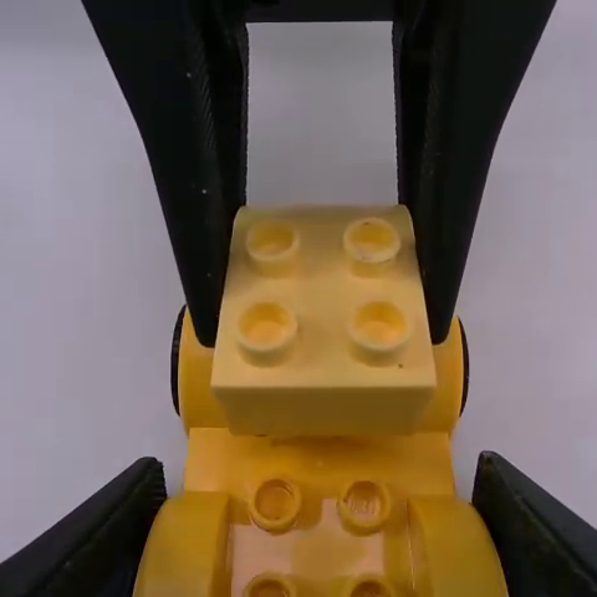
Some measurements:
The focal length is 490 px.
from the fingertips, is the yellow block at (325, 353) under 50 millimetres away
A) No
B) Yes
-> B
